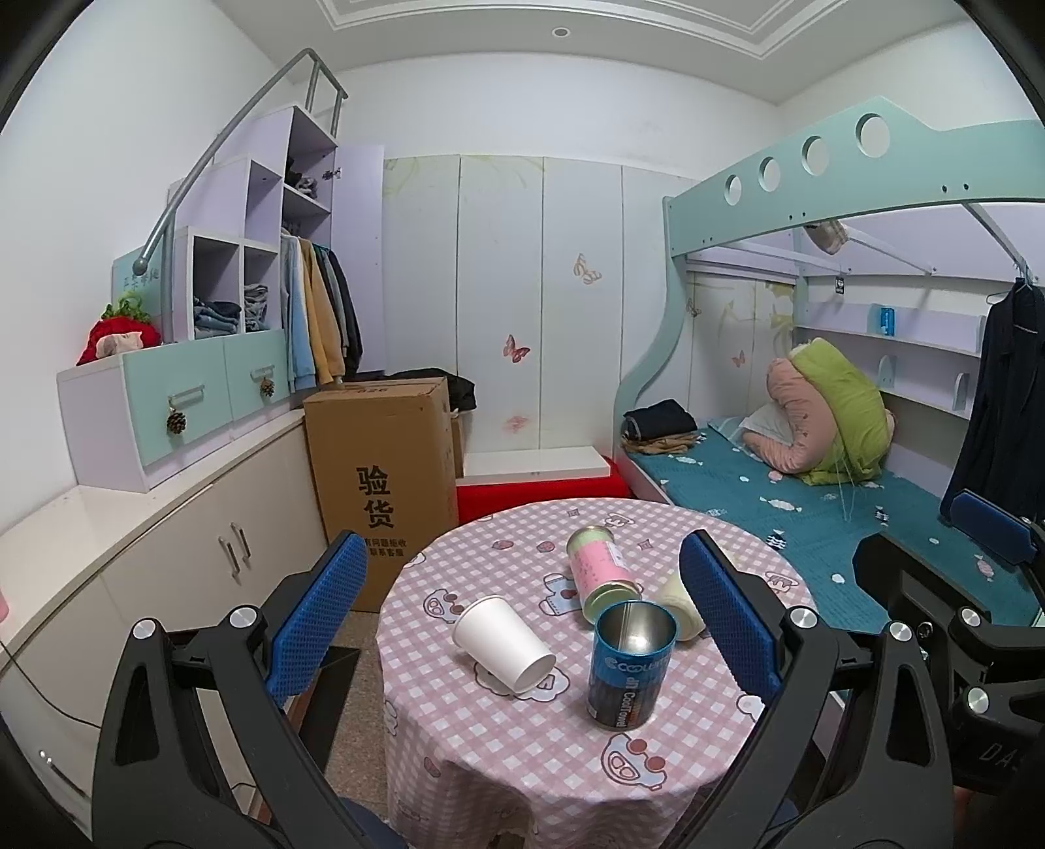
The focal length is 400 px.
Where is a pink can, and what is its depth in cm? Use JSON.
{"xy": [604, 582], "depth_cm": 39.5}
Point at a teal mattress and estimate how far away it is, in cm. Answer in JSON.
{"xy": [814, 526], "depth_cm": 100.3}
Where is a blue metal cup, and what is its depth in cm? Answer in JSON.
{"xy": [637, 635], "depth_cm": 26.6}
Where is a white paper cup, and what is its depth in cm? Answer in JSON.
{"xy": [491, 632], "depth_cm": 33.4}
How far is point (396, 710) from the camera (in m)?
0.296
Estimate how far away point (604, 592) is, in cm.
38.9
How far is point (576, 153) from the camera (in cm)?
163.7
